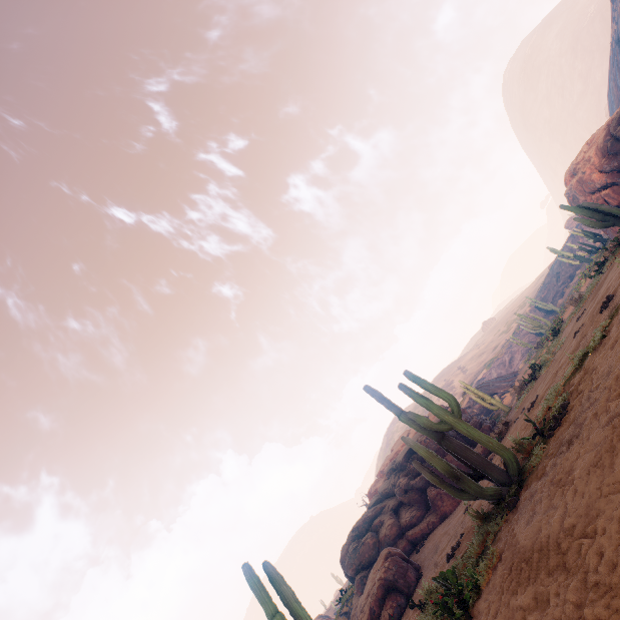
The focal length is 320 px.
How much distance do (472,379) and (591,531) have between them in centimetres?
6959

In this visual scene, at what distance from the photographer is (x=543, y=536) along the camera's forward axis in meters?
3.77

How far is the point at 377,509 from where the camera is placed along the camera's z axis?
751 inches

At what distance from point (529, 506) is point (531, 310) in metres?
67.7

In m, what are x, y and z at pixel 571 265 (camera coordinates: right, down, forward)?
(45.99, -7.74, 56.24)

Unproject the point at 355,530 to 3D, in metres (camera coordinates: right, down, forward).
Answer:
(2.72, 13.13, 19.07)

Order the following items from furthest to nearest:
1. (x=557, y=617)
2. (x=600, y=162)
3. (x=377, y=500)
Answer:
(x=600, y=162)
(x=377, y=500)
(x=557, y=617)

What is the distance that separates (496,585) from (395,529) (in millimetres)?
14422

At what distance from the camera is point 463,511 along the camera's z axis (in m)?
12.4

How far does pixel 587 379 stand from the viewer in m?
6.13

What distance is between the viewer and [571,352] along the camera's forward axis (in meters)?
10.0

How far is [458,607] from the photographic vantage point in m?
4.43

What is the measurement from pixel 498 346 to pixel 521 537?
70392 mm

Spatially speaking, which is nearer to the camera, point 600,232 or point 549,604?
point 549,604

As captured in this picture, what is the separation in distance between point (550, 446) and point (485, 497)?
1733 millimetres

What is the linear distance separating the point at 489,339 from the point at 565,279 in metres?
25.6

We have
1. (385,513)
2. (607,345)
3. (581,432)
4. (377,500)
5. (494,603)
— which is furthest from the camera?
(377,500)

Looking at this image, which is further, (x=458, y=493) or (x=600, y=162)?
(x=600, y=162)

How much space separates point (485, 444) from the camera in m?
6.95

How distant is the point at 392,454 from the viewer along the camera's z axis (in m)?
22.8

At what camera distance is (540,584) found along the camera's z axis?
3126 mm

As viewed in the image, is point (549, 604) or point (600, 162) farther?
point (600, 162)

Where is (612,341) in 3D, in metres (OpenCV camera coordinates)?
(5.87, 0.60, 6.20)
